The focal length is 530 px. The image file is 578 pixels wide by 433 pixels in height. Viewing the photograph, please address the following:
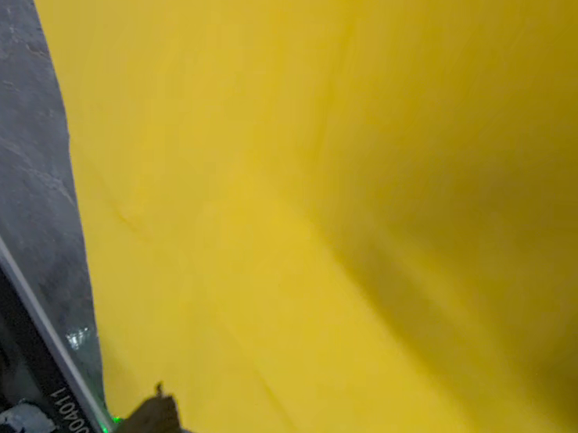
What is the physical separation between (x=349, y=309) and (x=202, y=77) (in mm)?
73

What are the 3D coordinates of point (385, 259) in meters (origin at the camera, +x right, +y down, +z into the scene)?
(0.023, 0.009, 0.123)

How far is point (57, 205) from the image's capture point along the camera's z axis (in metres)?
0.240

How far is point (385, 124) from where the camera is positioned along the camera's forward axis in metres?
0.115

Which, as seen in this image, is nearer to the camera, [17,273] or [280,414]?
[280,414]

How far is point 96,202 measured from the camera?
8.29 inches

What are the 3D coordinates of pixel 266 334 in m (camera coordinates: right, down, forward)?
(-0.005, 0.030, 0.159)

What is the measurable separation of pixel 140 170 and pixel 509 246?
0.126 meters

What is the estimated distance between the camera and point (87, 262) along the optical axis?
8.88 inches

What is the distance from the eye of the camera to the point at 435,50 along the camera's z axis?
10.2cm

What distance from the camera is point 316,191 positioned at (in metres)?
0.133

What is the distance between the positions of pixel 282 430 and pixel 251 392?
0.014 meters

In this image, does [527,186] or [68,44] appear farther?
[68,44]

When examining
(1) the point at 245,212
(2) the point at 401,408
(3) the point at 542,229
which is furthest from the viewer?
(1) the point at 245,212

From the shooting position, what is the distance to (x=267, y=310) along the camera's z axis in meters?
0.156

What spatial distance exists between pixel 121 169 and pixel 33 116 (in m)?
0.072

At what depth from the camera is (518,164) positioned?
0.095 metres

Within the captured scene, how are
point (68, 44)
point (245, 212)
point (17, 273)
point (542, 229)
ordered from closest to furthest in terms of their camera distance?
point (542, 229), point (245, 212), point (68, 44), point (17, 273)

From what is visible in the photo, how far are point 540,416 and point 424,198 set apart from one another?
47 mm

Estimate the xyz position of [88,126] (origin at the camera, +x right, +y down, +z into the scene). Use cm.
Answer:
(-7.0, -3.2, 20.4)

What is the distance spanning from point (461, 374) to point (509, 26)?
0.070 meters

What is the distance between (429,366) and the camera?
0.122 meters
